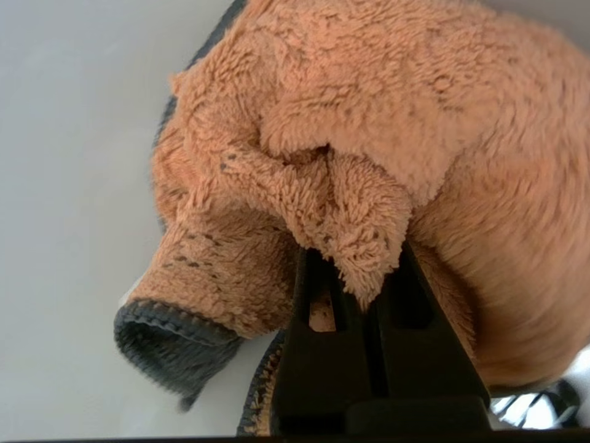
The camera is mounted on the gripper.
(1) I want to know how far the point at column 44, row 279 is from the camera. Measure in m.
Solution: 0.151
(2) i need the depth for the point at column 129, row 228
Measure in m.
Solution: 0.146
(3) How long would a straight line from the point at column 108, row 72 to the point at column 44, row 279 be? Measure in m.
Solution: 0.079
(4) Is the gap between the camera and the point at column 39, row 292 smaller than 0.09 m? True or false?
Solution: False
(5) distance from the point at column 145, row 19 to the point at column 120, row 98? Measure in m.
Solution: 0.028
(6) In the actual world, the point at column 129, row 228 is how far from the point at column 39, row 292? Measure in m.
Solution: 0.043
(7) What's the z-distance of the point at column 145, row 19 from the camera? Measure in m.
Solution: 0.136
